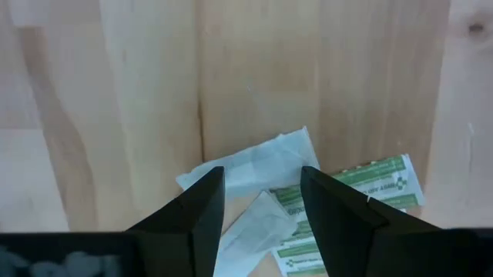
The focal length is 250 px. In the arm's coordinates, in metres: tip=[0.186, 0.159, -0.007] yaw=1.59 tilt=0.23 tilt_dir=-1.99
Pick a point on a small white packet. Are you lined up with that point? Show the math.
Small white packet: pixel (263, 168)
Going straight down, the gripper lands at: (270, 180)
Offset right in the image ~ -0.003 m
Offset up in the image ~ 0.005 m
Image right, in the arm's axes = (cos(yaw), sin(yaw)) = (cos(1.59), sin(1.59)) = (-0.019, 1.000)
Image up, in the arm's axes = (-sin(yaw), cos(yaw)) = (-1.000, -0.019)
Move = offset right * image right + offset up * image up = -0.003 * (-0.019, 1.000) + 0.005 * (-1.000, -0.019) = (-0.005, -0.003) m
Target = tip + move = (0.186, 0.159) + (-0.005, -0.003) = (0.181, 0.156) m
Distance to move = sqrt((-0.005)**2 + (-0.003)**2) = 0.006 m
Lined up (within 0.02 m)? 0.006 < 0.02, so yes
